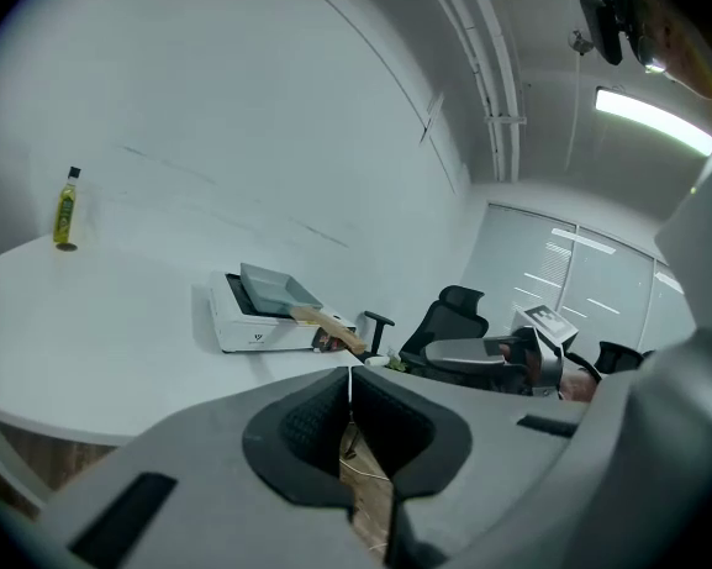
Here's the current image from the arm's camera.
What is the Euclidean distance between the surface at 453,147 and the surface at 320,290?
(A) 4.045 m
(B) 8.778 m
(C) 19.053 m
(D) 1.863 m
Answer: D
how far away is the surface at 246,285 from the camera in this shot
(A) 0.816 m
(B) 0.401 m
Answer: B
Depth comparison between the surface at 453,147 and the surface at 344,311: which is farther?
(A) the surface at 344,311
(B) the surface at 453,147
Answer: B
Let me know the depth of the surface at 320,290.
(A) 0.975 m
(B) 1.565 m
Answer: A
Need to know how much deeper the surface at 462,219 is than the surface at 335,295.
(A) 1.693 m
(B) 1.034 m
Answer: B
